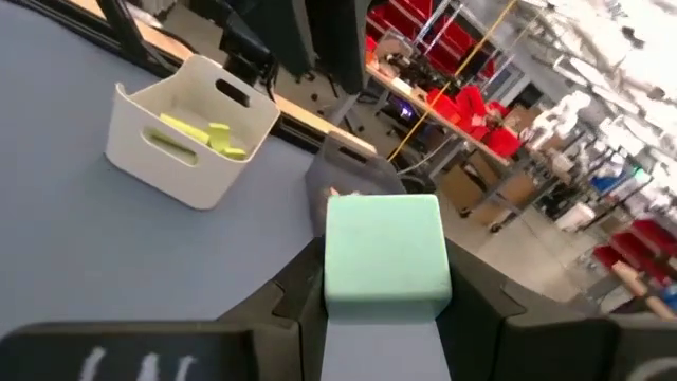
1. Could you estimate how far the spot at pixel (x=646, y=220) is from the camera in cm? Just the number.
404.6
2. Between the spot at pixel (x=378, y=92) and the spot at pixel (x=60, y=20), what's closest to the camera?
spot at pixel (x=60, y=20)
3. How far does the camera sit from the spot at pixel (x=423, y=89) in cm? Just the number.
274.6
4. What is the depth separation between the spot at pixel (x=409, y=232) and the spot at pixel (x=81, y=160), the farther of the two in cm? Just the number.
23.2
